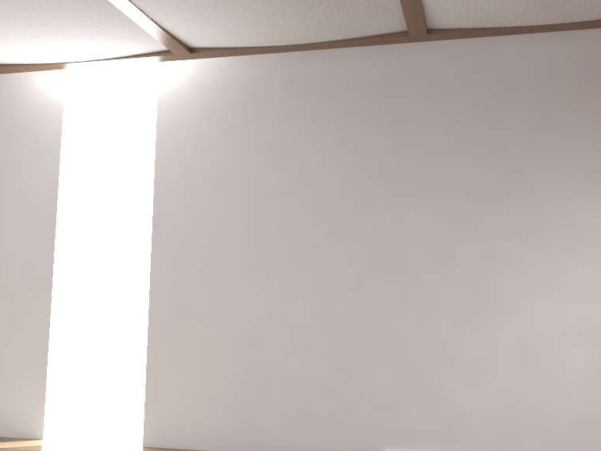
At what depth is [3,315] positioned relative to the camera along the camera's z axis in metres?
4.69

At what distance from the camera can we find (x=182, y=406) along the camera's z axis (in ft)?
14.2

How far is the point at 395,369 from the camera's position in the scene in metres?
4.02

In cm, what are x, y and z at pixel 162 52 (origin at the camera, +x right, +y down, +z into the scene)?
(-83, -104, 416)

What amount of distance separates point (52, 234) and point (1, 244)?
1.31ft

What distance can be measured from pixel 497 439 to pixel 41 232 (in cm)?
316

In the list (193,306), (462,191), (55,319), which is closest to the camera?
(462,191)

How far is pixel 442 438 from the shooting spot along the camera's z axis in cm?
392

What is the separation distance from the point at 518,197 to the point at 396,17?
1.24 meters

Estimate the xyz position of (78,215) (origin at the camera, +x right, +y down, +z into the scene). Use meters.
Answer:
(-1.57, -0.07, 4.93)

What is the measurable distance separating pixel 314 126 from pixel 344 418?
1.76 m

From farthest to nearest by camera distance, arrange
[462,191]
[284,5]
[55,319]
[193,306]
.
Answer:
[55,319], [193,306], [462,191], [284,5]

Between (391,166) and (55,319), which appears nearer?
(391,166)

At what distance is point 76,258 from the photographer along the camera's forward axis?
4.89 meters

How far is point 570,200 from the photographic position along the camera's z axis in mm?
3885

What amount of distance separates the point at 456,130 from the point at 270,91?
47.0 inches

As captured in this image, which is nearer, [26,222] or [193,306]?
[193,306]

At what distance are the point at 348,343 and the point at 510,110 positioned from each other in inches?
65.3

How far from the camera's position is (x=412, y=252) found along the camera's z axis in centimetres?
407

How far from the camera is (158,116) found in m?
4.57

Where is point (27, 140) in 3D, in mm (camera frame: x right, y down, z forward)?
(-1890, -591, 4791)

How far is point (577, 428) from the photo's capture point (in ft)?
12.3

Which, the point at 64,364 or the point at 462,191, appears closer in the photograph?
the point at 462,191
